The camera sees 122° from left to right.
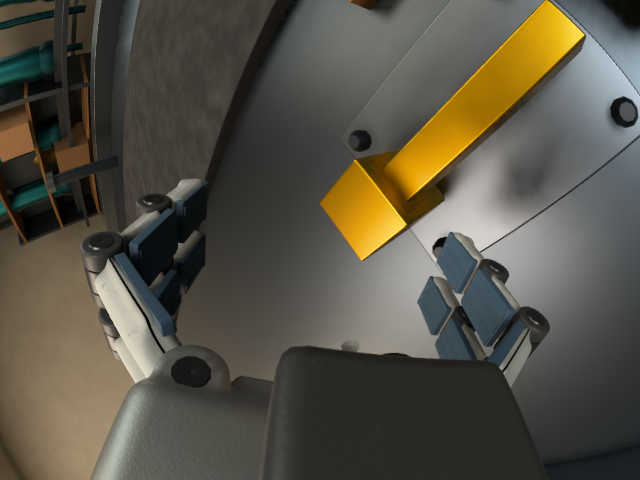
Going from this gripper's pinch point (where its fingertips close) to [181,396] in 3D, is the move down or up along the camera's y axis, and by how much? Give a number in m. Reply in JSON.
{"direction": "down", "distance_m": 0.022}

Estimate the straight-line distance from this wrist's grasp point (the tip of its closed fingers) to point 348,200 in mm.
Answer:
61

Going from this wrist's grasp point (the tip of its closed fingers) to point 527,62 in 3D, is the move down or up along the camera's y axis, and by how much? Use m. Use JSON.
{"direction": "up", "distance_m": 0.093}

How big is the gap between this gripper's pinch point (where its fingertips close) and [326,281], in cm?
28.6

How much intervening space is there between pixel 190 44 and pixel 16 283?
15.198ft

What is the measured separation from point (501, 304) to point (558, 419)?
0.32 meters

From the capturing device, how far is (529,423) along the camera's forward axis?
0.26 m

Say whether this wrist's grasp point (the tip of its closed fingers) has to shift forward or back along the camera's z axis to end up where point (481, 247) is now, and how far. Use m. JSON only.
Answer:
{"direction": "forward", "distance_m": 0.068}

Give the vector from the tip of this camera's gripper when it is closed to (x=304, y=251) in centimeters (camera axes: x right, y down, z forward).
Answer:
(-2.5, 1.3, 29.0)

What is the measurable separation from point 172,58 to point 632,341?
0.82 metres

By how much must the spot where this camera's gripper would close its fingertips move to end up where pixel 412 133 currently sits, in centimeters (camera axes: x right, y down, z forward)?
(7.3, -9.0, 7.6)

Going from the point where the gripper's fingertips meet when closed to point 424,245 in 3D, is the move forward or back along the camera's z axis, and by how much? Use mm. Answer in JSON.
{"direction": "forward", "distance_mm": 106}

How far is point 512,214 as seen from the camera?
0.628 ft

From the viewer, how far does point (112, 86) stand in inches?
39.01

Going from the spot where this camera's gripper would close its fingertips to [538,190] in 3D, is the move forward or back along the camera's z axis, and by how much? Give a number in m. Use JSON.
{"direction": "forward", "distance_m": 0.022}

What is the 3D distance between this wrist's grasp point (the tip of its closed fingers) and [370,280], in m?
0.23

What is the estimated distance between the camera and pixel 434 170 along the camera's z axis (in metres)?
0.17

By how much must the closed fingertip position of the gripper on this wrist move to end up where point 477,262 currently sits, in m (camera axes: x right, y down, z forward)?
(0.068, 0.006, -0.029)

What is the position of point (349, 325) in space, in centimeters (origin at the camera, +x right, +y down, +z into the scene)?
(4.3, 12.6, 43.0)

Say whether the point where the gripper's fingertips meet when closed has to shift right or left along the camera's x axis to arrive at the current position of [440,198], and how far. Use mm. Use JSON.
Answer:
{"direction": "right", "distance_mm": 90}
